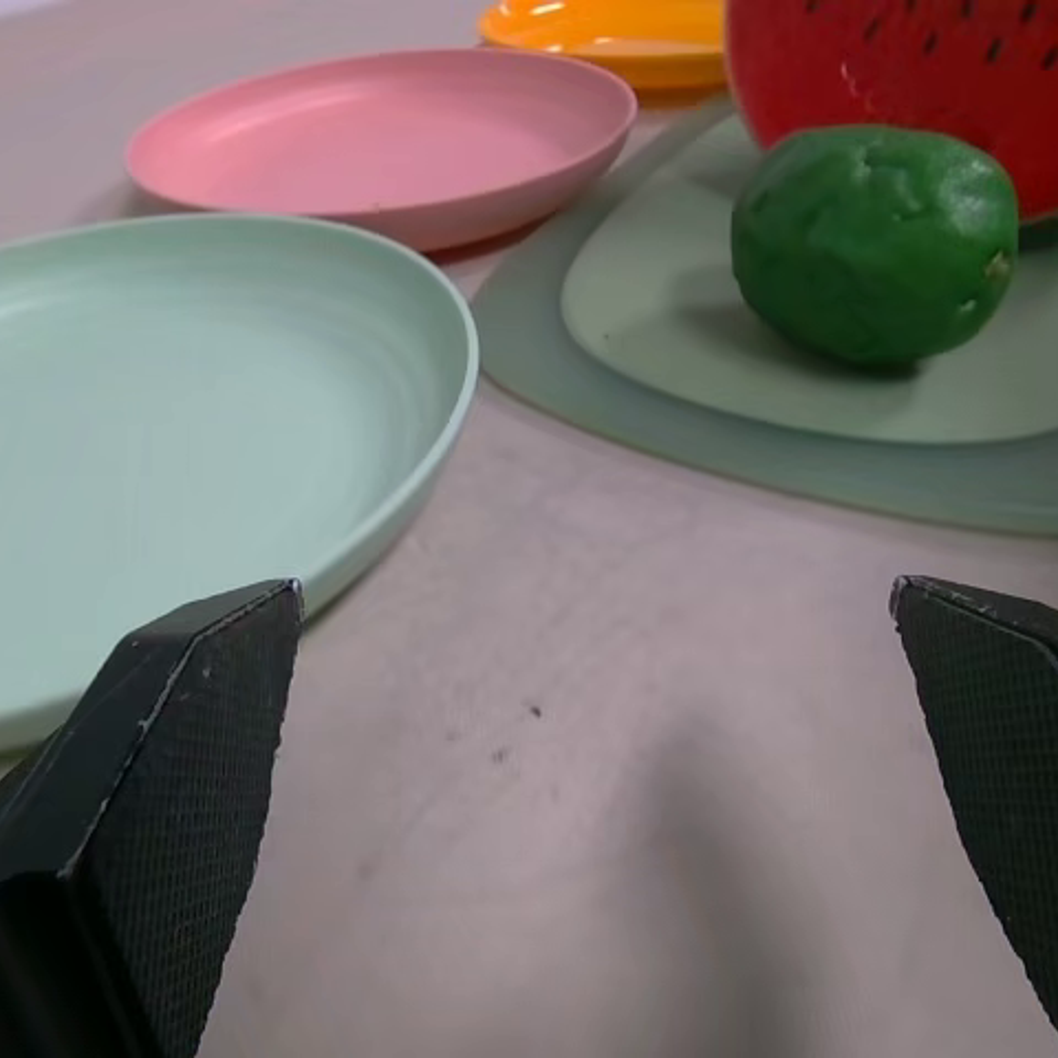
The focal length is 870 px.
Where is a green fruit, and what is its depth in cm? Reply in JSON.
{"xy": [873, 241], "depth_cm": 18.3}
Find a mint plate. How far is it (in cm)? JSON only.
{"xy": [82, 441], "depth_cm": 21.3}
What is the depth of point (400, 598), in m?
0.172
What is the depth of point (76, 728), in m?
0.068
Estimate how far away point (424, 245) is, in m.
0.277
